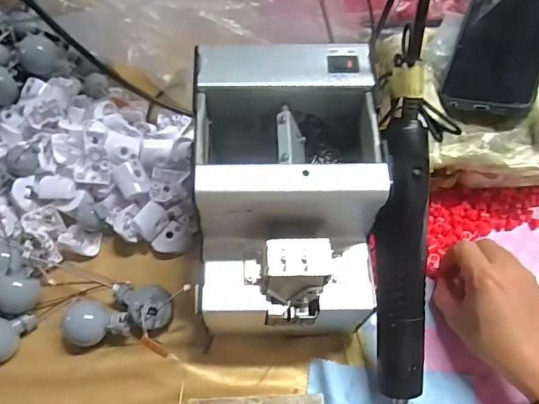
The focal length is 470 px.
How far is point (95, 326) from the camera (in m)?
0.361
